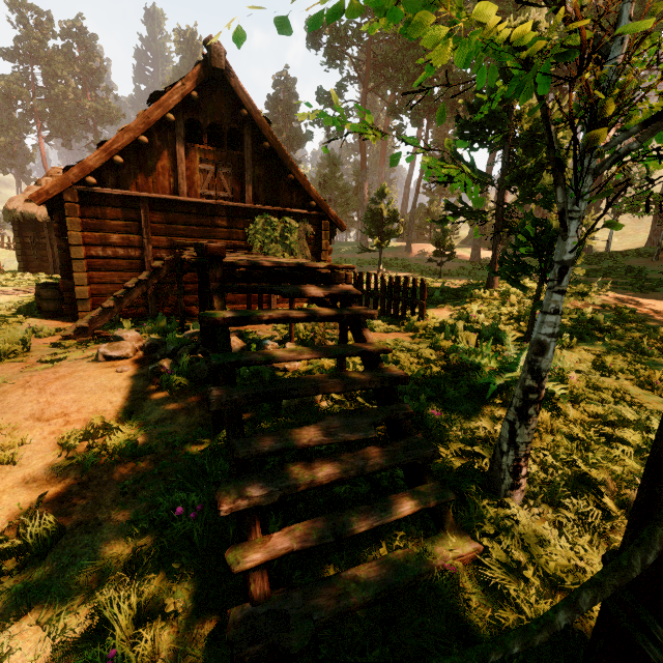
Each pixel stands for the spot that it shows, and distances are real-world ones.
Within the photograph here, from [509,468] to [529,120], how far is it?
13512 millimetres

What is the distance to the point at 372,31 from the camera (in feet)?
11.9

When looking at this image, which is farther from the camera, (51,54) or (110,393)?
(51,54)

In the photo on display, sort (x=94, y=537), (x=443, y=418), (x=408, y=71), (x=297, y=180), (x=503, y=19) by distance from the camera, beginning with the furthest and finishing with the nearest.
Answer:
1. (x=408, y=71)
2. (x=503, y=19)
3. (x=297, y=180)
4. (x=443, y=418)
5. (x=94, y=537)

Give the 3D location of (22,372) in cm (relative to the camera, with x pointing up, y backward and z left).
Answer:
(-66, -531, 496)

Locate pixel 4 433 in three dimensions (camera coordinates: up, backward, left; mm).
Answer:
(-1136, -3691, 3639)

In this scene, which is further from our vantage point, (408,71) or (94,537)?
(408,71)

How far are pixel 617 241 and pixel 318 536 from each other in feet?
157

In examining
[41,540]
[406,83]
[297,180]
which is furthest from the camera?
[406,83]

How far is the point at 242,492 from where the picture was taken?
2.15 m

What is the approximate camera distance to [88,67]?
5853 centimetres

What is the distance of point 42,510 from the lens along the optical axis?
9.29 feet

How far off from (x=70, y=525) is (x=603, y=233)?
171ft

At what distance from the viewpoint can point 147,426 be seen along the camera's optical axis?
3.81 meters

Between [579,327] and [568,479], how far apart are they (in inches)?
271

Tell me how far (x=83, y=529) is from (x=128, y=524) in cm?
37

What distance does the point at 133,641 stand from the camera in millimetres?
1955

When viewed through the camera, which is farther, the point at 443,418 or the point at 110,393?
the point at 110,393

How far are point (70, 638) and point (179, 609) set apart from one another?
2.16 feet

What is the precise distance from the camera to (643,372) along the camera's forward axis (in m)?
6.08

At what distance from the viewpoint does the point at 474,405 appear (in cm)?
412

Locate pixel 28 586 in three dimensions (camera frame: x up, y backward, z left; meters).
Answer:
(-1.73, -2.25, 2.05)

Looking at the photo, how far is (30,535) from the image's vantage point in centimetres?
256
